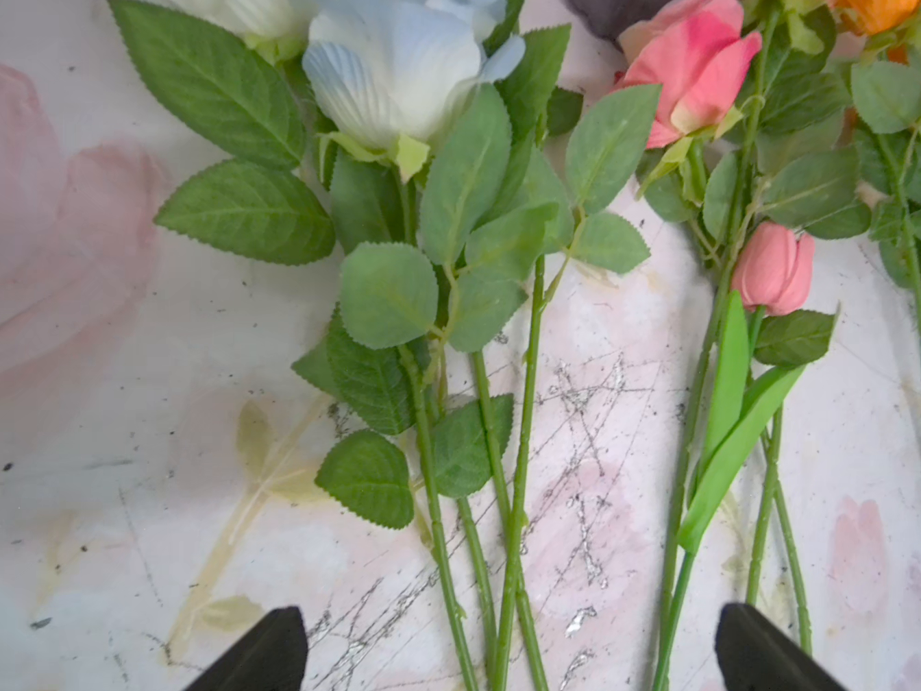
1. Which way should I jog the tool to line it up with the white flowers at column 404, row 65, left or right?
Left
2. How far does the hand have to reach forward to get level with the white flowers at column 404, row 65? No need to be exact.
Approx. 0.10 m
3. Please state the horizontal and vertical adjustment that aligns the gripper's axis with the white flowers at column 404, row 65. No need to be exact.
Left: 0.03 m, up: 0.10 m
